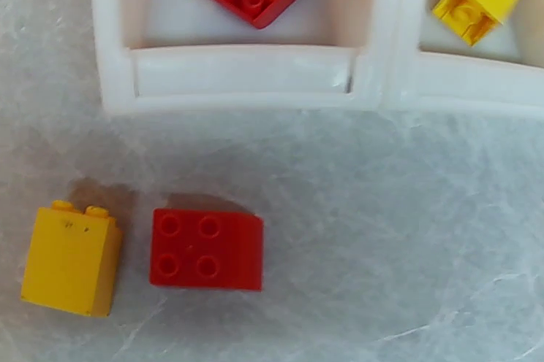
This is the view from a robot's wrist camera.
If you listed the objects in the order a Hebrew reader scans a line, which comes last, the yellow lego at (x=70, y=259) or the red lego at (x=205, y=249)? The yellow lego
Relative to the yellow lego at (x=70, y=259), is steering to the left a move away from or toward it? Toward
